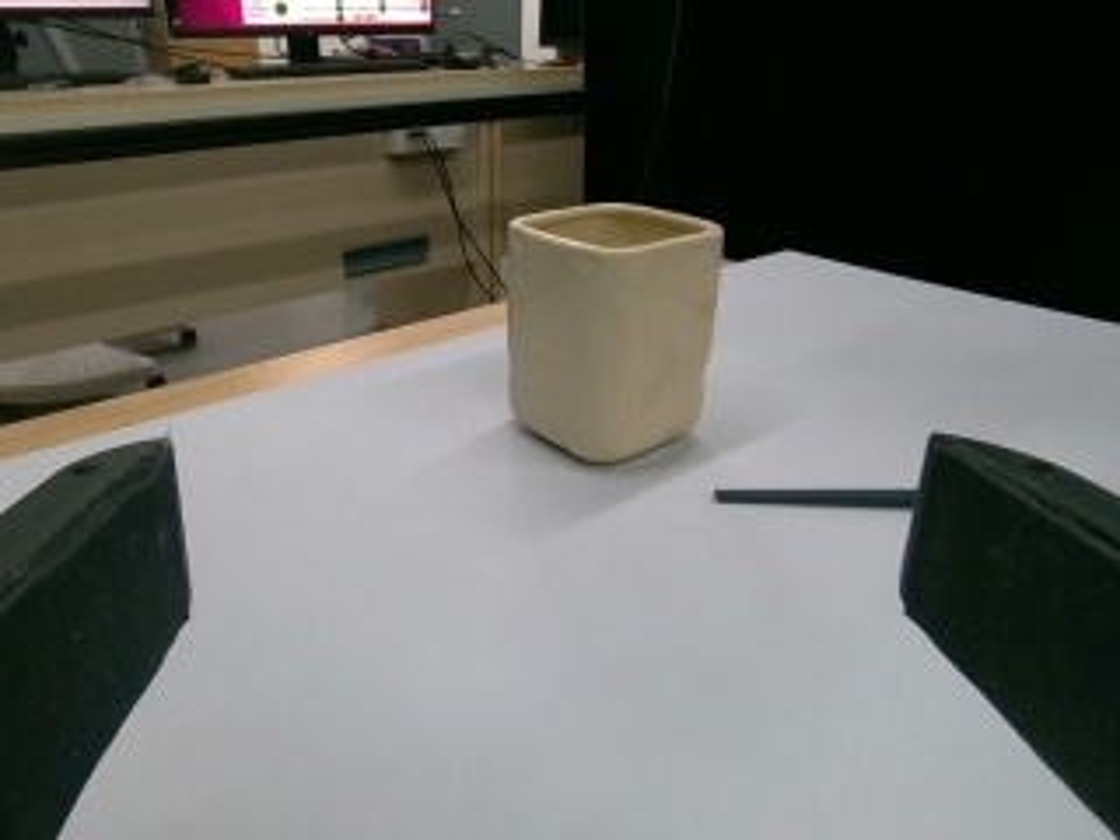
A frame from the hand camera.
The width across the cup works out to 3.8 inches.
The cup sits 12.4 inches from the camera.
